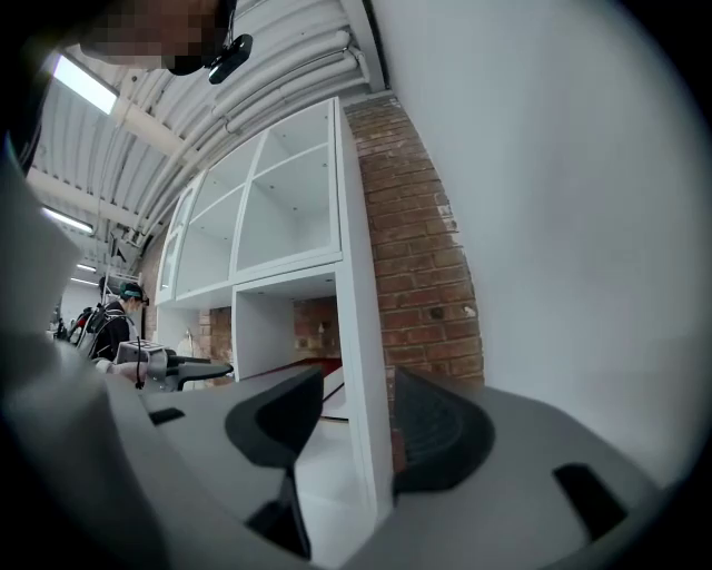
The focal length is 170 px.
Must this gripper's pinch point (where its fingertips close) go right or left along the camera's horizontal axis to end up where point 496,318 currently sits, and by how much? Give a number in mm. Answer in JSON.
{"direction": "right", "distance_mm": 364}

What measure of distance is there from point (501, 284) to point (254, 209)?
2.247ft

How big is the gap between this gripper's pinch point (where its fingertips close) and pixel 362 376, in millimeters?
158

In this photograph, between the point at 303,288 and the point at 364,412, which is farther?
the point at 303,288

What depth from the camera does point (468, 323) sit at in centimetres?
46.9

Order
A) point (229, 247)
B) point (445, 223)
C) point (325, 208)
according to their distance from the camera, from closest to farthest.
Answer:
point (445, 223)
point (325, 208)
point (229, 247)

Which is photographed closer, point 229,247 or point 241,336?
point 241,336

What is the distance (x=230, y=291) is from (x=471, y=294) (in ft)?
2.361

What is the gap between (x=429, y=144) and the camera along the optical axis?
555mm

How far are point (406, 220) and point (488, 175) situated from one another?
0.322 metres

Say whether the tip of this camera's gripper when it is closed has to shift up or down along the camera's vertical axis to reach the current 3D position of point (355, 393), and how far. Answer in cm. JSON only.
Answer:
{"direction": "down", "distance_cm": 11.6}

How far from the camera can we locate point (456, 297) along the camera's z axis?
494mm

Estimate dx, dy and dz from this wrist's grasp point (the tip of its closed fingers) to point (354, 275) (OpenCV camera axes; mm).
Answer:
(-1, -68, 175)

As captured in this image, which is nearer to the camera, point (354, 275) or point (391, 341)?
point (354, 275)

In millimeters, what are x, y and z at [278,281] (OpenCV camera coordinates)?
(-156, -7, 308)

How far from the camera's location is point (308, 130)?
521mm

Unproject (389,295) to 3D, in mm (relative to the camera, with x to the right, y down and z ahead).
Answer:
(103, 37, 553)

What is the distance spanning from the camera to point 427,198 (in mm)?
576

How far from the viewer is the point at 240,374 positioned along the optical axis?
0.306m

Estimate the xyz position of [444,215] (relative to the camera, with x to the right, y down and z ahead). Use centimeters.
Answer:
(31.1, -25.2, 54.9)

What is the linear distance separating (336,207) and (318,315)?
416 millimetres

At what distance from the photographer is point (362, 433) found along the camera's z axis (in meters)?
0.218

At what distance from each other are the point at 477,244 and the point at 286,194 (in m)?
0.618

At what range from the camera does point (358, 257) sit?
0.332 meters

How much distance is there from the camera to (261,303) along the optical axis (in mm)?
415

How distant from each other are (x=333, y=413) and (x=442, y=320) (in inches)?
16.20

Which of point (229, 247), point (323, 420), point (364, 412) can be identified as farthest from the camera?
point (229, 247)
